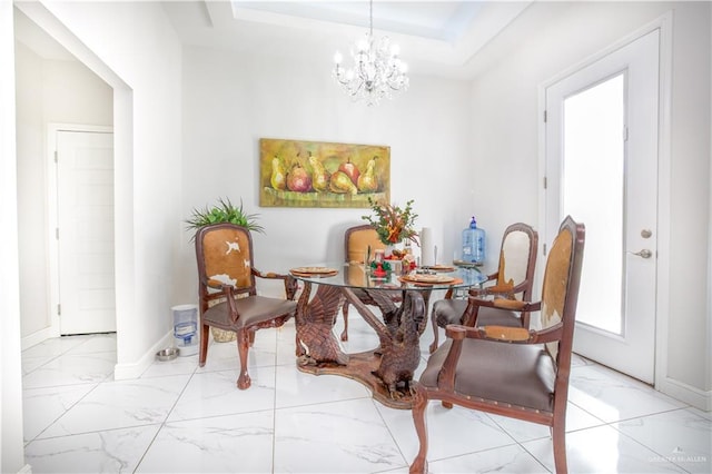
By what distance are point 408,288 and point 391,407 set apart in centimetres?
76

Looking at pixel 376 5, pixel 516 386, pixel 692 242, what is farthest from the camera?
pixel 376 5

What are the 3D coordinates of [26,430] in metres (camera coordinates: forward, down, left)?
(1.73, 1.02, 1.74)

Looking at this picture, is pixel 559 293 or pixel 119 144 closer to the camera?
pixel 559 293

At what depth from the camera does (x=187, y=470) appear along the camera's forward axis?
1447mm

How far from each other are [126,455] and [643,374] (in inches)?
122

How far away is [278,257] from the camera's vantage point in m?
3.57

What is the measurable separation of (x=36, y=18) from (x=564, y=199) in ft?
12.0

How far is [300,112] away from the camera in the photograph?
3600 millimetres

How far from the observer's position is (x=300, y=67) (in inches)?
142

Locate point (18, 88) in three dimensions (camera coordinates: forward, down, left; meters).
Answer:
(2.84, -1.28, 2.92)

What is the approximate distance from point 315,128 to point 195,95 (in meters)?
1.26

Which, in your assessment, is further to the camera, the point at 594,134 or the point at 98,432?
the point at 594,134

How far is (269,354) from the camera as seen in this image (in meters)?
2.79

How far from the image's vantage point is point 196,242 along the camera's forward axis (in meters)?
2.48

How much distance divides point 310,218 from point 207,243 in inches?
51.5

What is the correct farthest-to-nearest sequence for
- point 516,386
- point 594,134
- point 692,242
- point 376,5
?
point 376,5, point 594,134, point 692,242, point 516,386

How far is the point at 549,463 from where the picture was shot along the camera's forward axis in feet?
4.88

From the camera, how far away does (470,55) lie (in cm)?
349

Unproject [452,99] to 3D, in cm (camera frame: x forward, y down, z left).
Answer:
(407, -170, -119)

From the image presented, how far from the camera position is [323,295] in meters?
2.32

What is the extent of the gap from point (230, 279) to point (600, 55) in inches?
132
